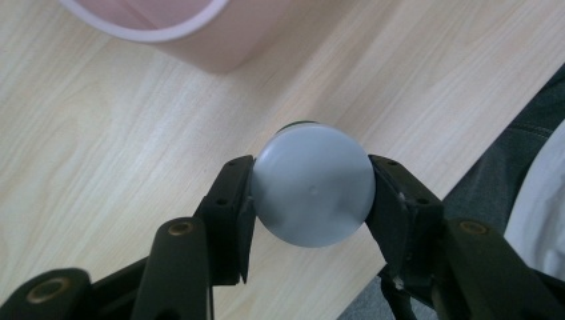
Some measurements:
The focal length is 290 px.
How far is the pale grey rounded cap from me, looking through this camera?
9.0 cm
open gripper how much for the pale grey rounded cap?
4.0 cm
